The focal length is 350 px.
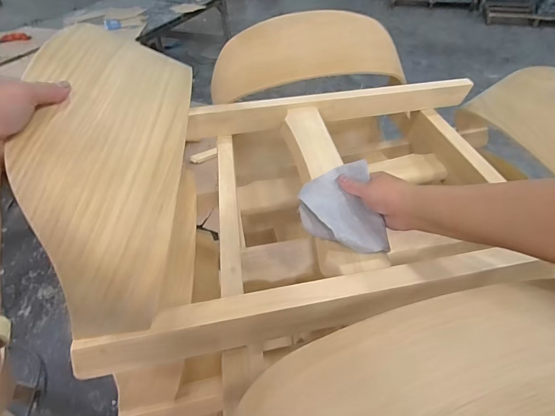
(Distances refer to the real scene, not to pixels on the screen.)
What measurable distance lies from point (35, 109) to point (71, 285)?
6.33 inches

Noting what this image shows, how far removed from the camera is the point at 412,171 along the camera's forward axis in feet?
2.418

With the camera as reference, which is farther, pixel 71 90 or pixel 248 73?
pixel 248 73

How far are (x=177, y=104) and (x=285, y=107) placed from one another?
34.8 centimetres

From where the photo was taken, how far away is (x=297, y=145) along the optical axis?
63.7 cm

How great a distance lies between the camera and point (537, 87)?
0.637 meters

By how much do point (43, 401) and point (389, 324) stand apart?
5.617 ft

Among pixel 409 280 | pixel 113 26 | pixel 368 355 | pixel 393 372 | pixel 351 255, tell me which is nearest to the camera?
pixel 393 372

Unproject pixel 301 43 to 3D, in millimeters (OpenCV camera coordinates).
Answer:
(54, -365, 763)

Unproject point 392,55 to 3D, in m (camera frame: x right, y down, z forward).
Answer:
(0.281, -0.374, 0.832)

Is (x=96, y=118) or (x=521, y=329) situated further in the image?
(x=96, y=118)

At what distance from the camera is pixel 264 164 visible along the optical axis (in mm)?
903

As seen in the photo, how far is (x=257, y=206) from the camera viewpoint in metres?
0.705

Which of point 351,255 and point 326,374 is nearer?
point 326,374

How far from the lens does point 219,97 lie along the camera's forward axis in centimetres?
83.5

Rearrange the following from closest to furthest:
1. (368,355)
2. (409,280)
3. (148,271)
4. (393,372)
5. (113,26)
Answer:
(393,372) < (368,355) < (148,271) < (409,280) < (113,26)

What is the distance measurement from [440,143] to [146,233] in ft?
2.065

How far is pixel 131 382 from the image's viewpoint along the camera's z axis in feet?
1.659

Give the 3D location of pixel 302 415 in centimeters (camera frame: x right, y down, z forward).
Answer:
(1.7, 13.9, 23.7)

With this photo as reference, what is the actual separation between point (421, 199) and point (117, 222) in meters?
0.319

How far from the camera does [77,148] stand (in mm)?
333

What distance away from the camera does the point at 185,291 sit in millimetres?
540

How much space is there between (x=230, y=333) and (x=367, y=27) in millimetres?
737
